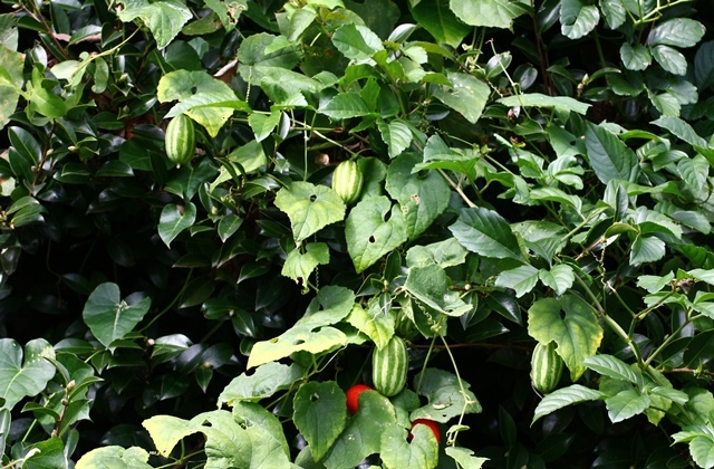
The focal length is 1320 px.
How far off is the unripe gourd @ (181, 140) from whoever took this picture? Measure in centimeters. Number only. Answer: 139.1
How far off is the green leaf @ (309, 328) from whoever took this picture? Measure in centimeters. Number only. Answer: 128.0
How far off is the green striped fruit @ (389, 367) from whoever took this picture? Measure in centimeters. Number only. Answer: 129.0
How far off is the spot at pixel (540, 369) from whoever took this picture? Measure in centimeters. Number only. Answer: 128.6
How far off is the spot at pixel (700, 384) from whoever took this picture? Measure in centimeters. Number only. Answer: 135.5
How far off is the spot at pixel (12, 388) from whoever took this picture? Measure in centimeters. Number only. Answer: 132.5
